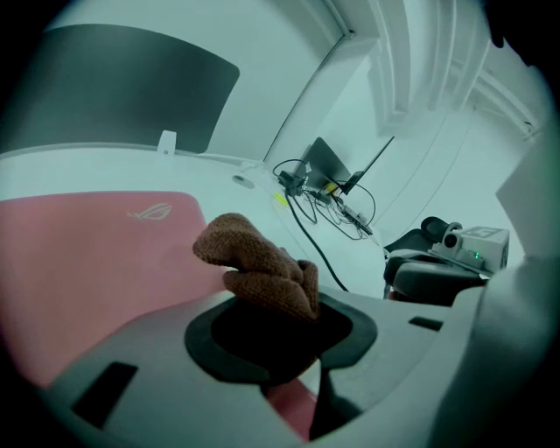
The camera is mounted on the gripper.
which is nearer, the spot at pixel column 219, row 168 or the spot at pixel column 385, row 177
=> spot at pixel column 219, row 168
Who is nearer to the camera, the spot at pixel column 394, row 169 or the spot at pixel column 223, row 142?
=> spot at pixel column 223, row 142
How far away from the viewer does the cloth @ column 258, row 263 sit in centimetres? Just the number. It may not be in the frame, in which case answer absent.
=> 6.9
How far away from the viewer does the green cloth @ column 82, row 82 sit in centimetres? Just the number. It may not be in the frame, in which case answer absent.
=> absent
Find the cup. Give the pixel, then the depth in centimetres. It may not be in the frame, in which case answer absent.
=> absent
